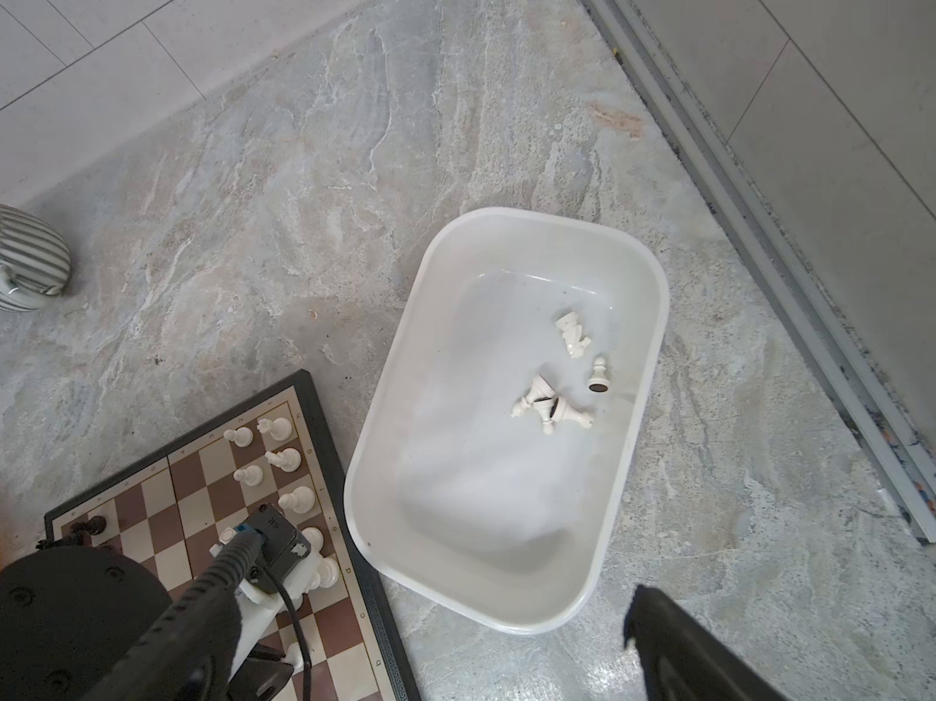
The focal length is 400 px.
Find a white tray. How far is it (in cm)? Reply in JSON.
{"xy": [480, 505], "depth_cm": 30.7}
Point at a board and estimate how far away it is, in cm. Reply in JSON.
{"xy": [172, 499], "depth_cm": 35.2}
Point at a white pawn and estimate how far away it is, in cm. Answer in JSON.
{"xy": [287, 460], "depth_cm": 32.4}
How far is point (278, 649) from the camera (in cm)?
30.5
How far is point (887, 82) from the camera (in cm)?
24.1
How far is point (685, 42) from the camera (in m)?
0.37
